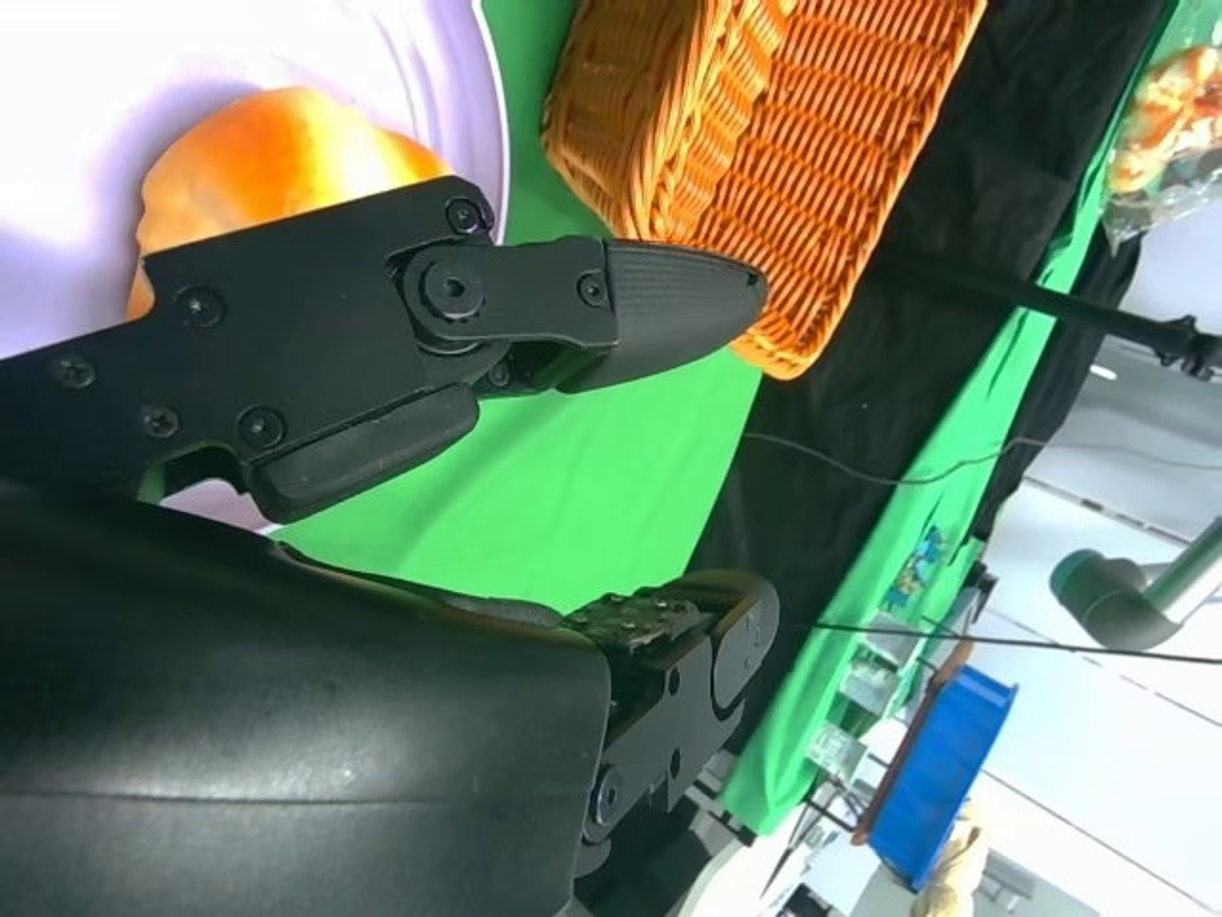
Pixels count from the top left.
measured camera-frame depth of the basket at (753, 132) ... 38.4 centimeters
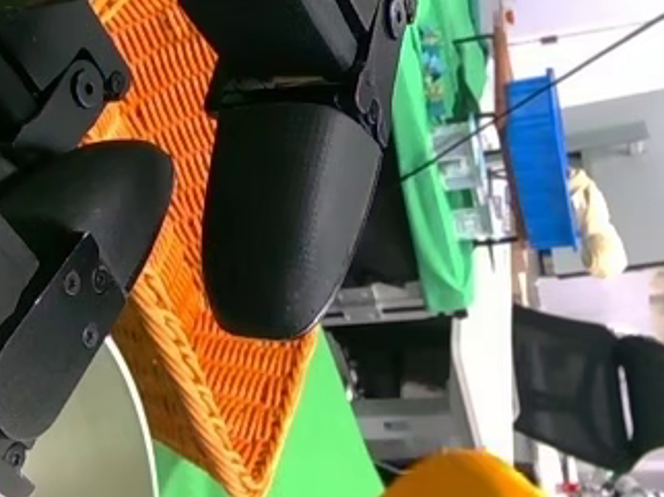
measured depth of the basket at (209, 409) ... 41.3 centimeters
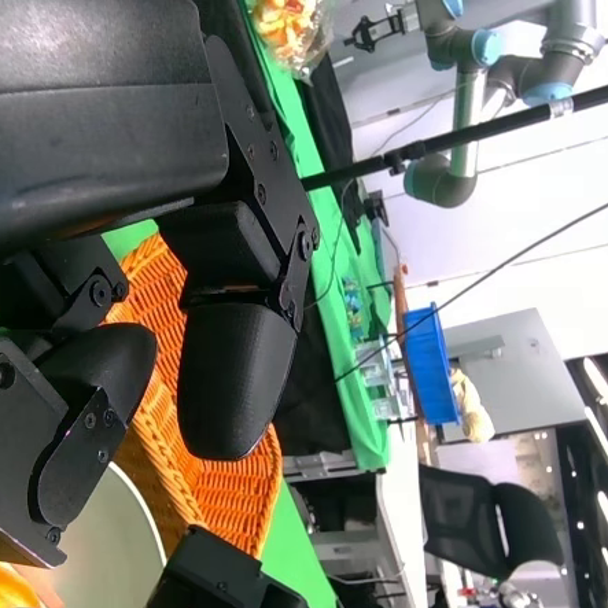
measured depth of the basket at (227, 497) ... 55.1 centimeters
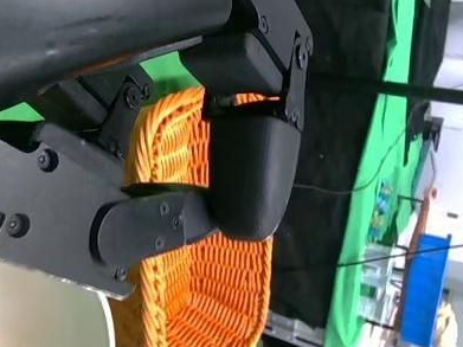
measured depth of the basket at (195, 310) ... 50.2 centimeters
